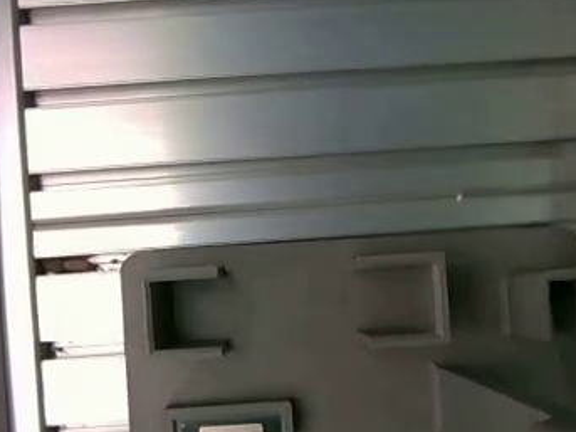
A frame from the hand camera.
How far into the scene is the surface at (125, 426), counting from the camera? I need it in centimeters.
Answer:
30.7 centimeters.
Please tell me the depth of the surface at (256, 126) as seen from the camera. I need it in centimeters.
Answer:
32.1 centimeters.
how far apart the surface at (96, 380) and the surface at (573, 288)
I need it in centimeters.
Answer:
22.1 centimeters.
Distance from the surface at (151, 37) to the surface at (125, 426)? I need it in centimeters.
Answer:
18.5 centimeters.
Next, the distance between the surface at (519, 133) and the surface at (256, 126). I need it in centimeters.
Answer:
12.6 centimeters.
